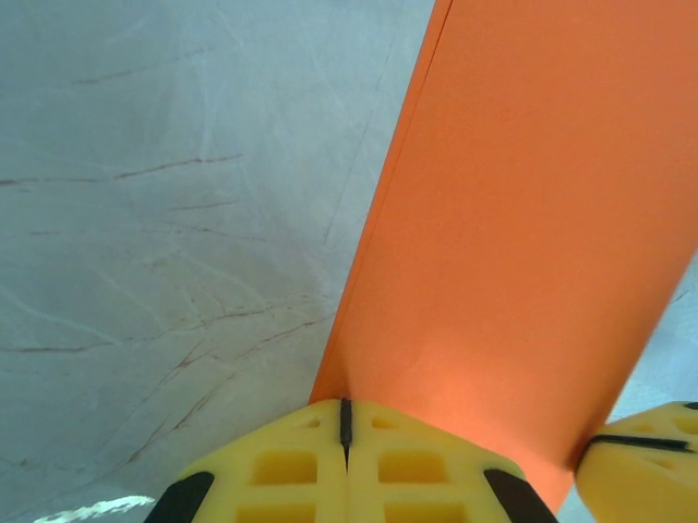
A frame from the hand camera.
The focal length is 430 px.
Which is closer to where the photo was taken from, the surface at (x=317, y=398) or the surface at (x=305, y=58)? The surface at (x=305, y=58).
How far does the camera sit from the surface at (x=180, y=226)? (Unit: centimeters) 6.2 cm.
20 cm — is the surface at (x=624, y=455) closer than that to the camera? Yep.
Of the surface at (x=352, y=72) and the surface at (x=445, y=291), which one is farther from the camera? The surface at (x=445, y=291).
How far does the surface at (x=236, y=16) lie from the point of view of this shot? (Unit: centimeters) 5.6 cm.
